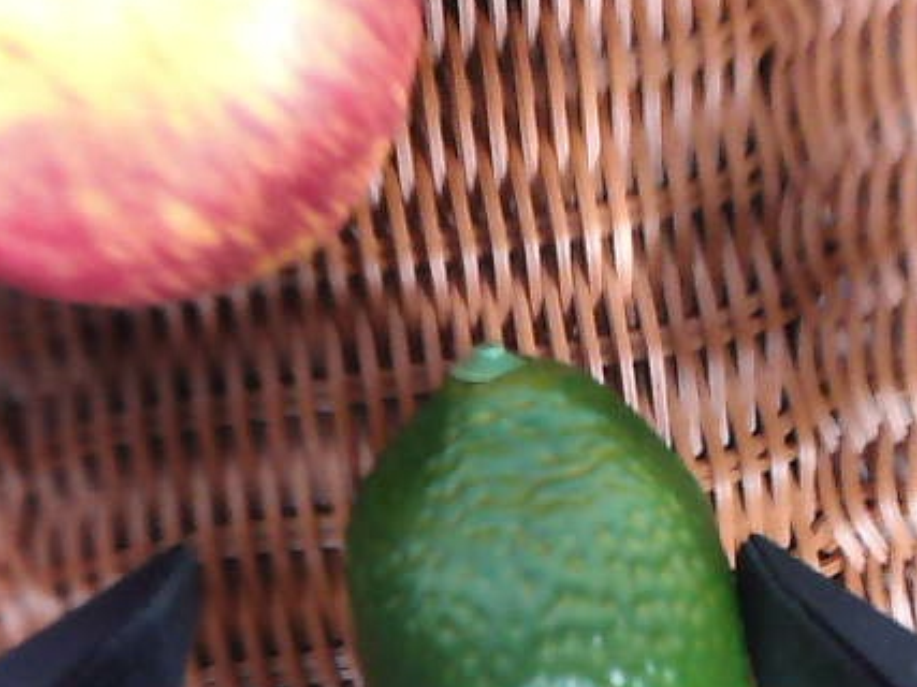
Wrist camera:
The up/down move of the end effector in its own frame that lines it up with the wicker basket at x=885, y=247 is 3.1 centimetres up.
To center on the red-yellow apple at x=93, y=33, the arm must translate left.
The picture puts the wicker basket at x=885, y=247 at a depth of 15.0 centimetres.
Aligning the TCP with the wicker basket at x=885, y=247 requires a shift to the right.
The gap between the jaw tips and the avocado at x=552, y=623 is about 1.8 centimetres.
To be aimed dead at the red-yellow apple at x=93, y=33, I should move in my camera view up.
